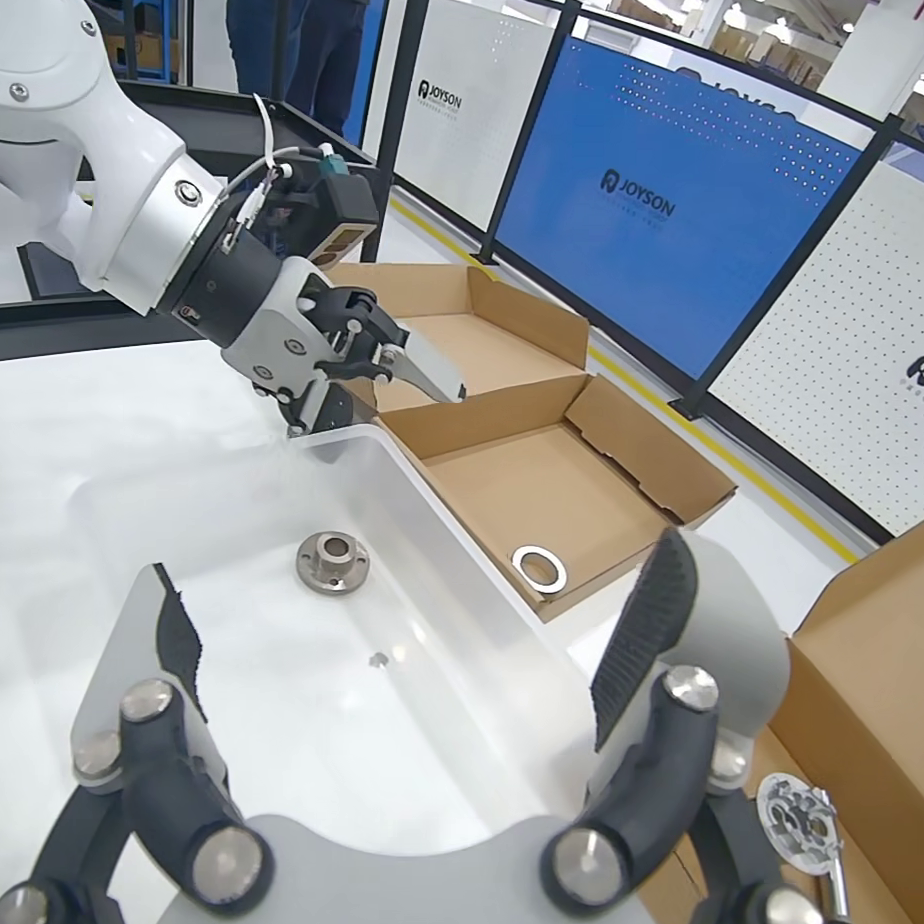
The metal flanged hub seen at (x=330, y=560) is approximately 0.052 m in width.
